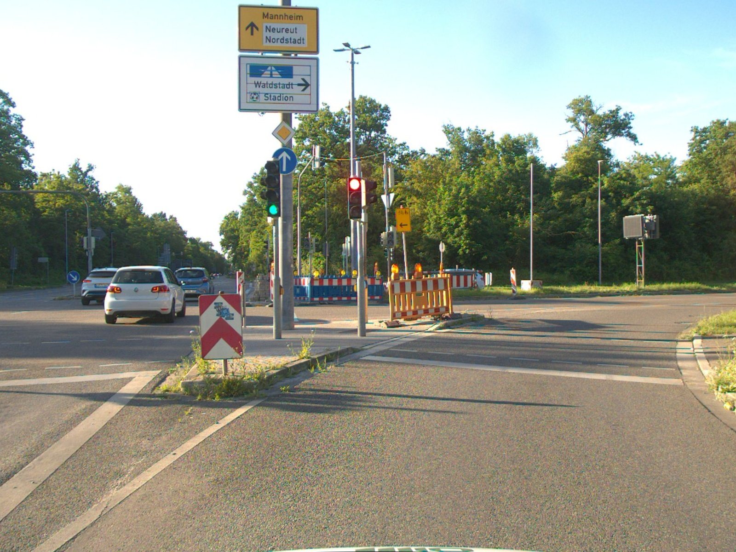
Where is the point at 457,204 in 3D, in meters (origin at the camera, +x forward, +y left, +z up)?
(62.22, -7.47, 5.71)

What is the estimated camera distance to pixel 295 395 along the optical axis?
851 cm

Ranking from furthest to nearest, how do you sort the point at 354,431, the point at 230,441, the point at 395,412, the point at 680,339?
1. the point at 680,339
2. the point at 395,412
3. the point at 354,431
4. the point at 230,441

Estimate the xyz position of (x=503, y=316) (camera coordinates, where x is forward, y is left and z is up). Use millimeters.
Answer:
(21372, -3899, -1114)

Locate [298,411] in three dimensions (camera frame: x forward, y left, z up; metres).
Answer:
(7.74, 0.72, -1.35)

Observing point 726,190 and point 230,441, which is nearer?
point 230,441

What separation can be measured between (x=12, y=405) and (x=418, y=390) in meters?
4.55

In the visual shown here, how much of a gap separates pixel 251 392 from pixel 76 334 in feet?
31.6

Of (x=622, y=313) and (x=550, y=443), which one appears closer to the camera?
(x=550, y=443)

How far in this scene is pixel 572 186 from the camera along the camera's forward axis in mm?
72772

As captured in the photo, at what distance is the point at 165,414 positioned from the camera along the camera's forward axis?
777 centimetres

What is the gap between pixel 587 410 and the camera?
8143 millimetres

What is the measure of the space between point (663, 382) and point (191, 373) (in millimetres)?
6361

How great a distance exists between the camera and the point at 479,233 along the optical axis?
6200 cm

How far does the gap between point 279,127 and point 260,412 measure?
10587 millimetres

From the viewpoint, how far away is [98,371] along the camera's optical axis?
10581mm

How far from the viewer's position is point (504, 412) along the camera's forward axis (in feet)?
25.7

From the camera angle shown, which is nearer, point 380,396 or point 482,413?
point 482,413

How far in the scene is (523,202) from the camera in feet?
234

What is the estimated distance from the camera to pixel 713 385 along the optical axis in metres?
9.62

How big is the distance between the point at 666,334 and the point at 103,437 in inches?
541

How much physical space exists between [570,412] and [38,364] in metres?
8.17

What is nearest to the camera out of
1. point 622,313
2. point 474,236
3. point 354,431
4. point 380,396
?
point 354,431
